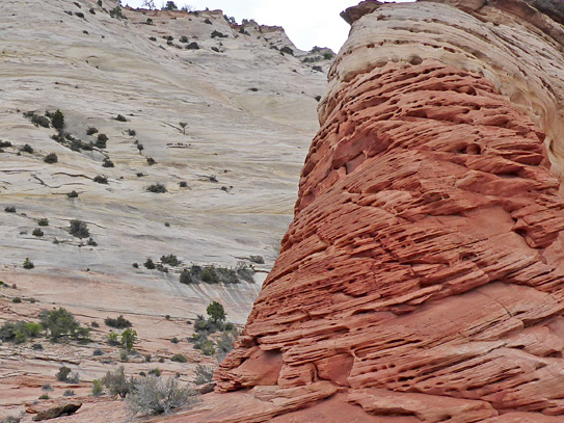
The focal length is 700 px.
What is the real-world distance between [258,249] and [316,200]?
80.0 feet

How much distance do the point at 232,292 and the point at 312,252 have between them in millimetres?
20377

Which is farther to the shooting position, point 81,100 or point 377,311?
point 81,100

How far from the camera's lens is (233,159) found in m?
47.4

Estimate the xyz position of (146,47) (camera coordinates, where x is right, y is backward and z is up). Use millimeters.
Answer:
(-14329, -72476, 17403)

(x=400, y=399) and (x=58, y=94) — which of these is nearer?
(x=400, y=399)

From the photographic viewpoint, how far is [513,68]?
12.2m

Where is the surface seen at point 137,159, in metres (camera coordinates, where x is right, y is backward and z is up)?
(-9.44, -44.66, 3.40)

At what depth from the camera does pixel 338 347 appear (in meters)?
8.81

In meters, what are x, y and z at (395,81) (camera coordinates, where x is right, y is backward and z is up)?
(1.74, -11.17, 2.04)

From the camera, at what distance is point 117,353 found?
21.6 meters

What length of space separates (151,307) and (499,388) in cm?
2056

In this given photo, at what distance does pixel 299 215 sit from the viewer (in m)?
11.3

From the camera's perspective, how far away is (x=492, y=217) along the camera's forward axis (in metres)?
9.67

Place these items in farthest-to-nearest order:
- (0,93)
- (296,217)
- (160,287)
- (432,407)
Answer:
(0,93) → (160,287) → (296,217) → (432,407)

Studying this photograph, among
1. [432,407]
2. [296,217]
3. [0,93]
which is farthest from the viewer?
[0,93]

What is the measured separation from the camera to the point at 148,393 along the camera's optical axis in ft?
29.8

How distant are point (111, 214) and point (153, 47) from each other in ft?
144

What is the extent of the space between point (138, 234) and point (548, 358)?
2736 cm

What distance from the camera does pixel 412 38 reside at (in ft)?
39.4

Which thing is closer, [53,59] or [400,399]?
[400,399]

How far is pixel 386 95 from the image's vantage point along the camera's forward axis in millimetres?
11060

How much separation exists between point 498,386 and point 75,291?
69.8 feet
